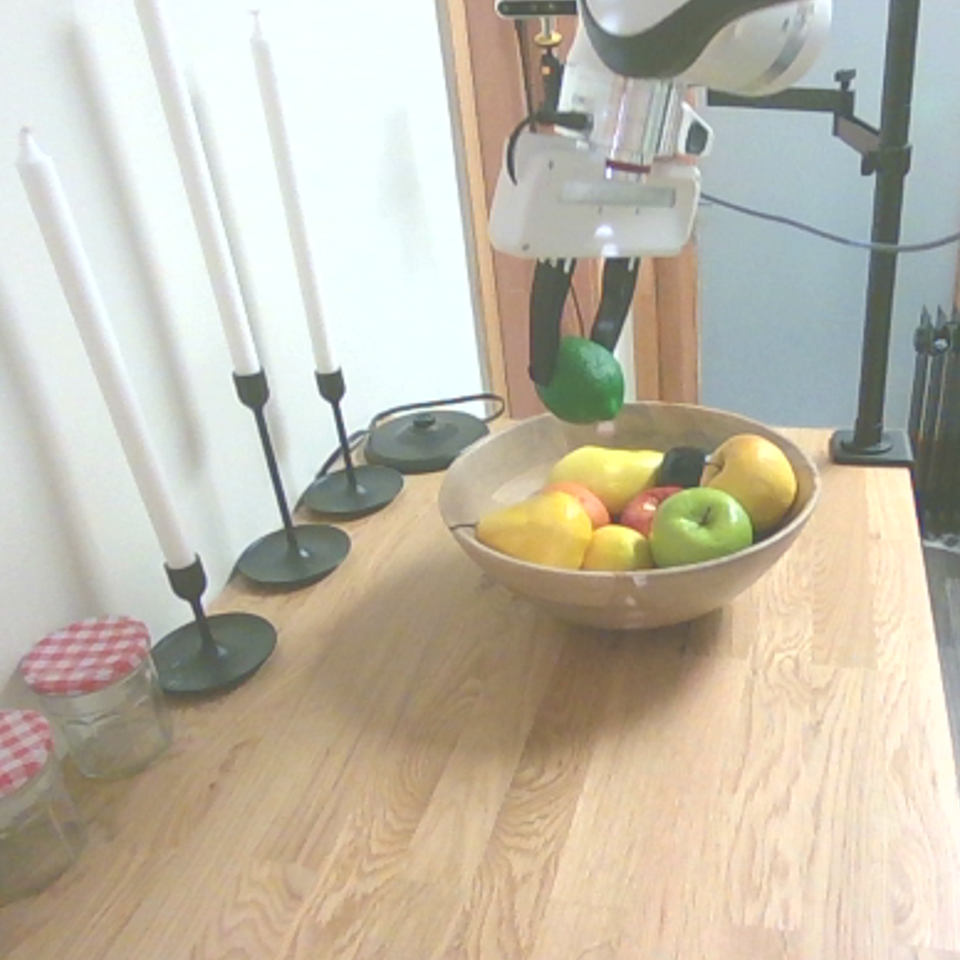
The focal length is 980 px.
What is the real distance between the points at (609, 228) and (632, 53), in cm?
18.0
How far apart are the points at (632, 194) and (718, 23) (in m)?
0.209
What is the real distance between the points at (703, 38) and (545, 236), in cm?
18.0
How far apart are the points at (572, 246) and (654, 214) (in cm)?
9.3
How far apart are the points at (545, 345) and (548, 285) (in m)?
0.047
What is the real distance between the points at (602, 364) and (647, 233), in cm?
10.8
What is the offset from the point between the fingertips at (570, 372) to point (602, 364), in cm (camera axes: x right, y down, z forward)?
2.6, -0.8, 1.1
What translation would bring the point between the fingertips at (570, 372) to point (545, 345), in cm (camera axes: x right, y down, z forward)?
-1.8, -1.5, -4.1
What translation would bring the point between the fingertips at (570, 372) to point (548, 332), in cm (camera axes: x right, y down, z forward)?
-1.6, -2.3, -4.8
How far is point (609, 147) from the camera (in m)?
0.671
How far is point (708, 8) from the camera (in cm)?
51.5
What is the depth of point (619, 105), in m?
0.659
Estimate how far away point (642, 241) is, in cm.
75.4
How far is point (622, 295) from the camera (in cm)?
77.5
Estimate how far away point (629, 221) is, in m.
0.733
